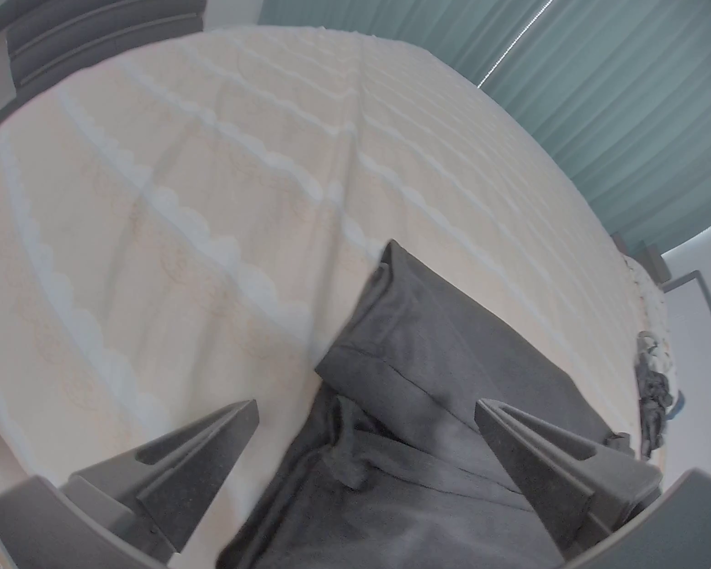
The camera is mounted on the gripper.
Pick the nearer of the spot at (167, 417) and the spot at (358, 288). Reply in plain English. The spot at (167, 417) is closer.
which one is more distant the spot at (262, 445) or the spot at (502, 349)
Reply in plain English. The more distant is the spot at (502, 349).
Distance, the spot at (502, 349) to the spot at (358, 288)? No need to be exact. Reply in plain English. approx 12 cm
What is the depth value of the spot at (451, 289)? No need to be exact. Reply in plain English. The depth is 16 cm.
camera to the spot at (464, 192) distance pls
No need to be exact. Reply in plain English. The depth is 24 cm.
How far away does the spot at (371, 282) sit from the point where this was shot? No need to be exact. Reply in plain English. That's 15 cm.
